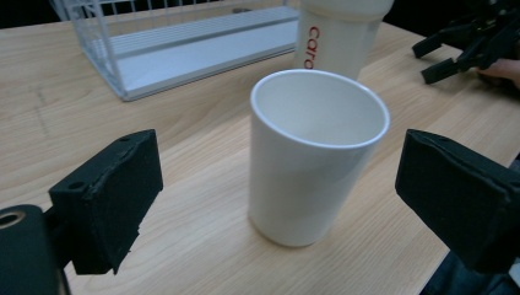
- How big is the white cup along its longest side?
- 11.3 cm.
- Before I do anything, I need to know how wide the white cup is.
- 6.3 cm.
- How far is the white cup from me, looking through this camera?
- 12.4 cm.
